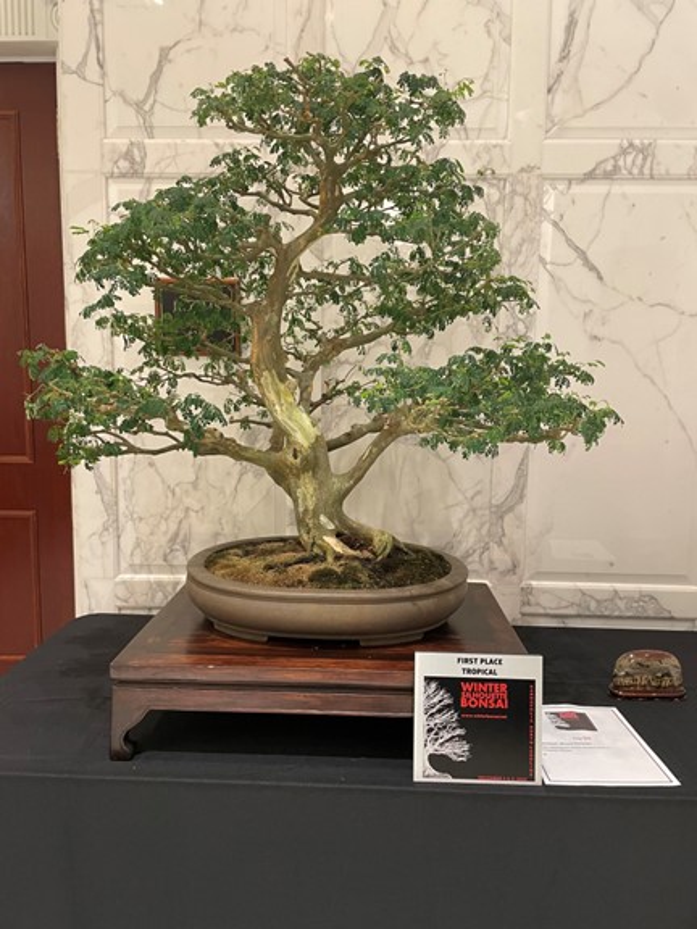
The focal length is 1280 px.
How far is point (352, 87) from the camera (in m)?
2.10
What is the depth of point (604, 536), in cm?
295.9
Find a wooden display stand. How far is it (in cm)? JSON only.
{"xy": [283, 668], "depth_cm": 210.5}
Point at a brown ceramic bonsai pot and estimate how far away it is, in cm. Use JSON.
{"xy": [325, 607], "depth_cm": 214.3}
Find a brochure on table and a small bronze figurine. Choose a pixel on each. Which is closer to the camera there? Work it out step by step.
Brochure on table: at (597, 750), depth ≈ 217.3 cm
Small bronze figurine: at (647, 676), depth ≈ 241.8 cm
Depths: 217.3 < 241.8
Closer to the camera: brochure on table
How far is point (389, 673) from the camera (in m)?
2.09
